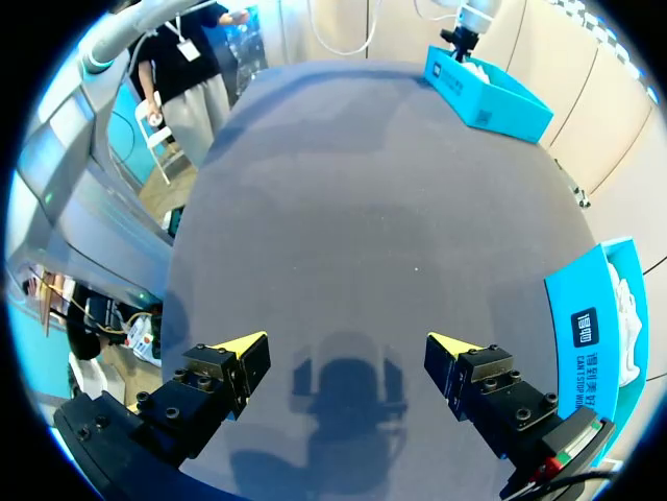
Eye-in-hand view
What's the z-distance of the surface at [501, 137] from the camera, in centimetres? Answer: approximately 42.4 centimetres
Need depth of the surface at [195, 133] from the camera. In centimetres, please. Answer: approximately 70.8 centimetres
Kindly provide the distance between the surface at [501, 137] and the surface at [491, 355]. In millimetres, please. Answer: approximately 627 millimetres
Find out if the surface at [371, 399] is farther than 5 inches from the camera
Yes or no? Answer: yes
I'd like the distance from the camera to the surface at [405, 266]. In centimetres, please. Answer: approximately 28.3 centimetres
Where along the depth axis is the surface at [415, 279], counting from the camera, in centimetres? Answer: approximately 27.6 centimetres
